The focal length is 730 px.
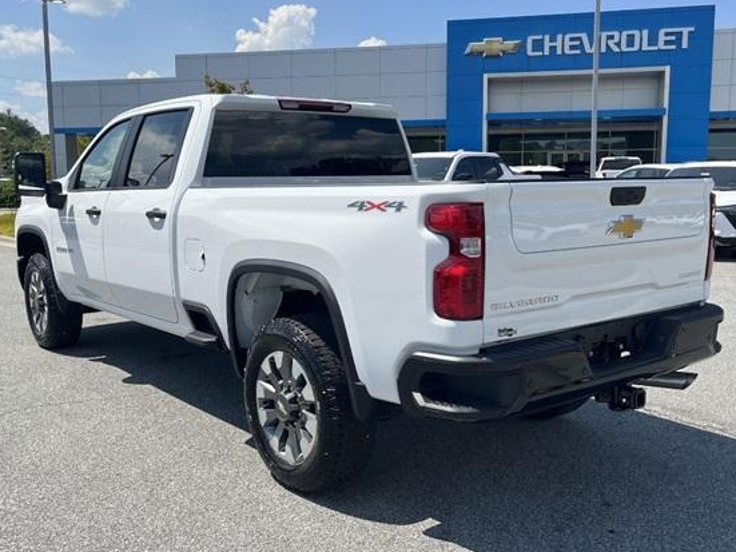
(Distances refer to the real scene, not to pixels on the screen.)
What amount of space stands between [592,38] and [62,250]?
31.7 meters

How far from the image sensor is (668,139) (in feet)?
111

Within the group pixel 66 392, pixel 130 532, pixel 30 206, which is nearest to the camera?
pixel 130 532

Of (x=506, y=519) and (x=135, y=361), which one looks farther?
(x=135, y=361)

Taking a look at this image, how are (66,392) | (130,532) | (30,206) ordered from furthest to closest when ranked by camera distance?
1. (30,206)
2. (66,392)
3. (130,532)

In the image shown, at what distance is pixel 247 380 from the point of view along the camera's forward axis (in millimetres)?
3970

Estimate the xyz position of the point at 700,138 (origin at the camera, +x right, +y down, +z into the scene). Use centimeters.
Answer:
(1512, -625, 3366)

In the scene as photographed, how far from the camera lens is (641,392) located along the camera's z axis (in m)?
3.73

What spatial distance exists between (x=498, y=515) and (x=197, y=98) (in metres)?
3.22

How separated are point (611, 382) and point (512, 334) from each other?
0.76 meters

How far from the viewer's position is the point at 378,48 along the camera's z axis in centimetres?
3602

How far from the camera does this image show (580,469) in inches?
162

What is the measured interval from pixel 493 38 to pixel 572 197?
32.9 m

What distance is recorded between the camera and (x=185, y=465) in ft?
13.5

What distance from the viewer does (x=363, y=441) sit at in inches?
141

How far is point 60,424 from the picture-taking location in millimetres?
4810

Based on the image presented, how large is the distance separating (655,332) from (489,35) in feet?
107

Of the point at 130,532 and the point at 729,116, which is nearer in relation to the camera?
the point at 130,532

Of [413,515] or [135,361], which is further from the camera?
[135,361]

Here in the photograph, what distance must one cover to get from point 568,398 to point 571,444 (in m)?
1.19

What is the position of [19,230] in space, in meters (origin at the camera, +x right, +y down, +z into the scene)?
(-3.30, -0.43, 6.90)

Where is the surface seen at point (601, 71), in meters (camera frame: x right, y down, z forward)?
(10.63, -9.29, 33.62)

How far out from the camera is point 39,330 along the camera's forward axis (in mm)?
6850
